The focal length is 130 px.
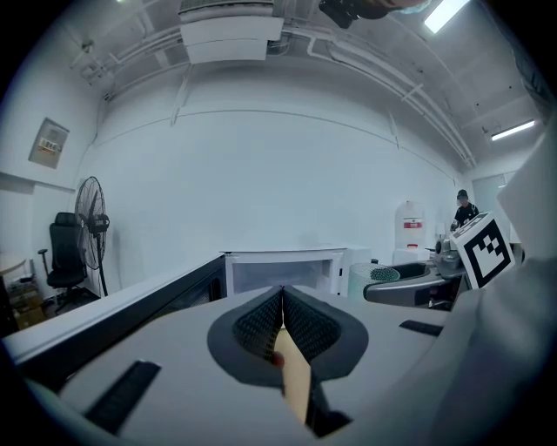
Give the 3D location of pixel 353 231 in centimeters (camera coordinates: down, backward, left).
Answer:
(8.1, -105.7, -64.9)

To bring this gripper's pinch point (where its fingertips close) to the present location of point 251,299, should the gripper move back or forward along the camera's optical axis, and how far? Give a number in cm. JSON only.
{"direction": "back", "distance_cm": 2.6}

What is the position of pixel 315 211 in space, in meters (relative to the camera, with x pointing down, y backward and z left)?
(-0.085, -1.016, -0.286)

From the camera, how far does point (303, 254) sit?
0.33 meters

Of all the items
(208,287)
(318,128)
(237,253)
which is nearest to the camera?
(208,287)

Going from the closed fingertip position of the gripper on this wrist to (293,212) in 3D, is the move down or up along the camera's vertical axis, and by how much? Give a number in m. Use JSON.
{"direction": "up", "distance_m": 0.122}

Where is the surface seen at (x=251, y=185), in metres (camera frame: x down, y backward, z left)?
(-0.271, -0.955, 0.212)

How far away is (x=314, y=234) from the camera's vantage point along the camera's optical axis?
39.65 inches

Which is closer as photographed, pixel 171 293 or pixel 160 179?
pixel 171 293

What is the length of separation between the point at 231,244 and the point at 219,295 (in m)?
0.71

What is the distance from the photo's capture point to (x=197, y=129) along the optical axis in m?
0.91

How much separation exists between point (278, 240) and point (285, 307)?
34.37 inches

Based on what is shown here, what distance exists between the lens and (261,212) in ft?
3.14

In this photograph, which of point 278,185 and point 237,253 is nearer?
point 237,253

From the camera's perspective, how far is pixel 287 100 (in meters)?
1.04

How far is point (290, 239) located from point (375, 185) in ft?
3.32

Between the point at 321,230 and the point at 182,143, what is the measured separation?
1402 millimetres

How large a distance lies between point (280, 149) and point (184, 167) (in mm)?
807

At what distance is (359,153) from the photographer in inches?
43.75

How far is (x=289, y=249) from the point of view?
329mm

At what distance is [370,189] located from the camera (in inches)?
43.47

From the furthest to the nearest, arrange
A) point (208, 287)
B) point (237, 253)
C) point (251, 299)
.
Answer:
point (237, 253)
point (208, 287)
point (251, 299)

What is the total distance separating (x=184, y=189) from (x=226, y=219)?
43.0cm

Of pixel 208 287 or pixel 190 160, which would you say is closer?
pixel 208 287

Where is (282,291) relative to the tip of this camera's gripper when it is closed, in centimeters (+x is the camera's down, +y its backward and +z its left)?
(0.3, 1.0, 0.5)

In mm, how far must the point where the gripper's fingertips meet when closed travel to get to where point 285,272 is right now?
524

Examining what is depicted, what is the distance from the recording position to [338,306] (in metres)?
0.07
